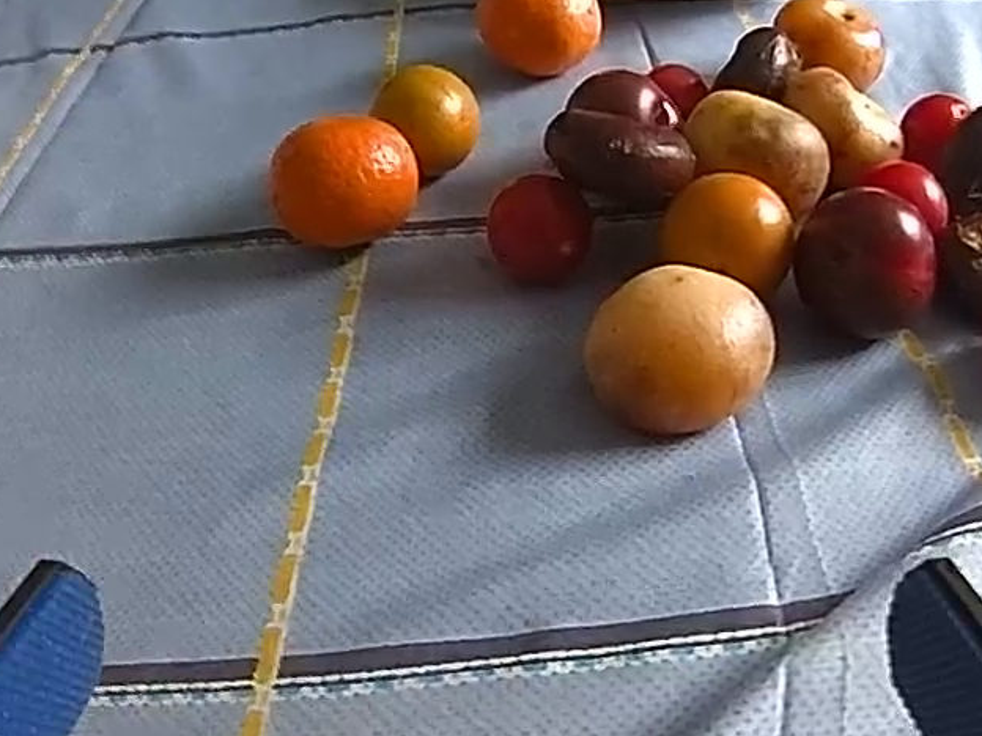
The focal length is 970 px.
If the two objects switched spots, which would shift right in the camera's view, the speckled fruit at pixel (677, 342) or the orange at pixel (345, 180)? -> the orange
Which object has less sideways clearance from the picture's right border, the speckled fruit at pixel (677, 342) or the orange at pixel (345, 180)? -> the speckled fruit
